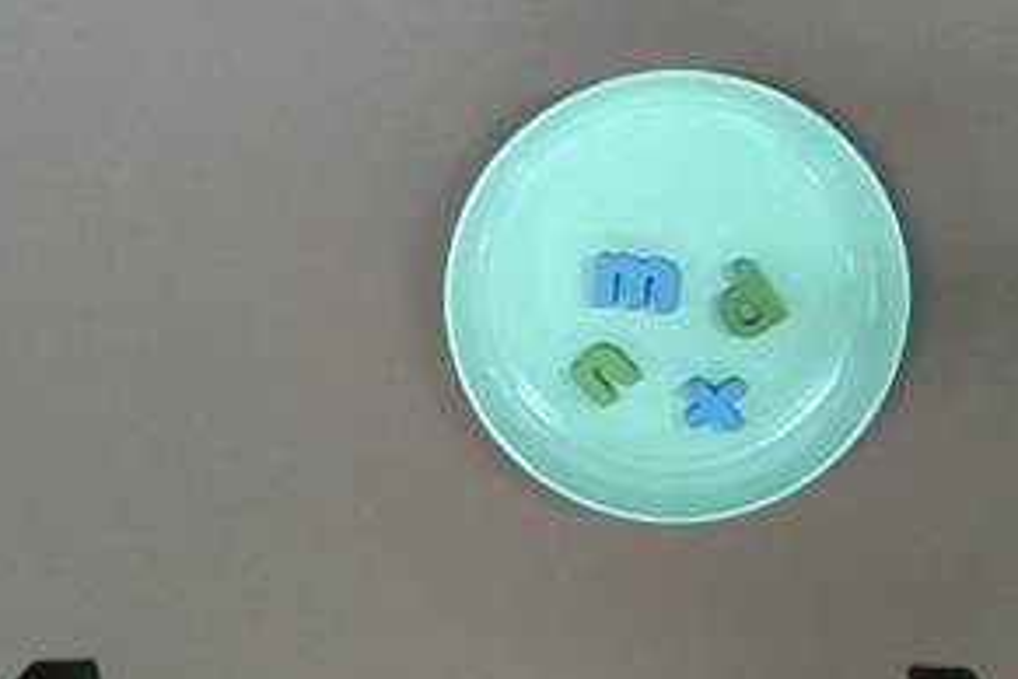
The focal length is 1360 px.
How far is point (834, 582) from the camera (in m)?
0.634
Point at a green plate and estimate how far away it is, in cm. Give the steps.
Position in the image: (673, 271)
Endpoints: (446, 297), (907, 297)
Size in pixels = 907 − 446 = 461 px
Physical size ≈ 20.0 cm
Depth = focal length × physical size / size in pixels = 1360 × 20.0 / 461 = 59.0 cm
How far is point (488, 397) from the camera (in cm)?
60.0
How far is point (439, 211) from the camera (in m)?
0.607
